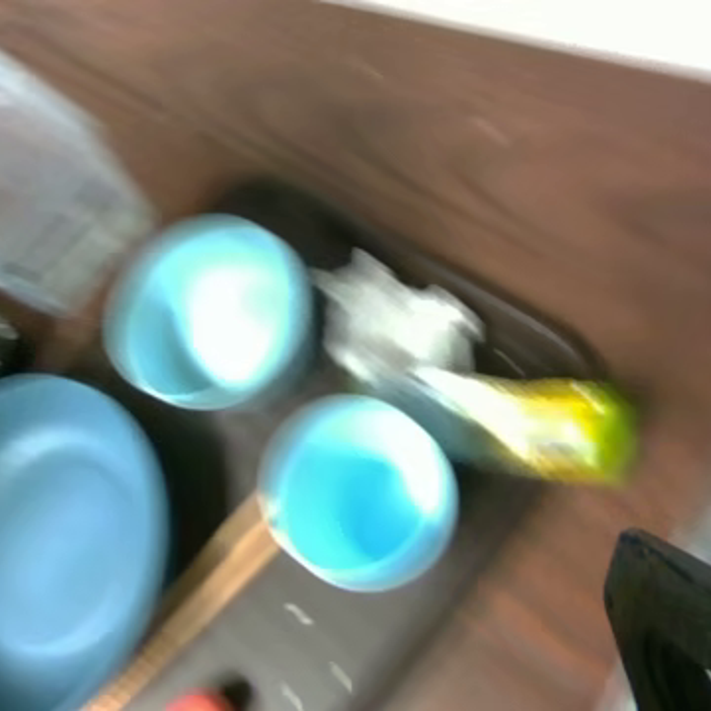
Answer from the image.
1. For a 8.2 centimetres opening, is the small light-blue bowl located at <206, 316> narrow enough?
Nope.
